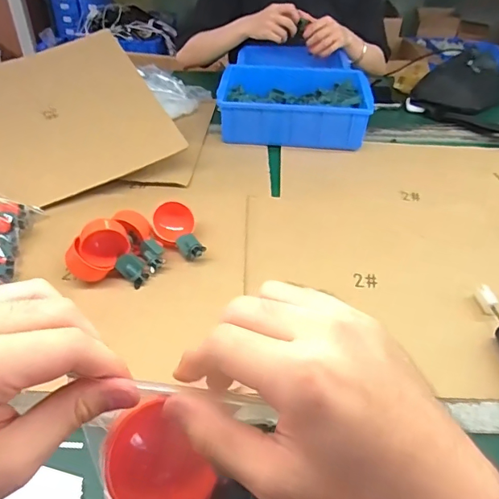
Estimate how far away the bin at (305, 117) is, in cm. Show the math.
Edge pixels: (216, 101), (374, 110)
Actual span ~ 32.8 cm
Span in pixels = sqrt((374 - 216)**2 + (110 - 101)**2) = 158 px
Focal length ~ 460 px
Depth = focal length * actual span / span in pixels = 460 * 32.8 / 158 = 95.5 cm
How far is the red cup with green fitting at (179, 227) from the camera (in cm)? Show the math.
Edge pixels: (167, 201), (190, 260)
Actual span ~ 9.0 cm
Span in pixels = sqrt((190 - 167)**2 + (260 - 201)**2) = 63 px
Depth = focal length * actual span / span in pixels = 460 * 9.0 / 63 = 65.7 cm
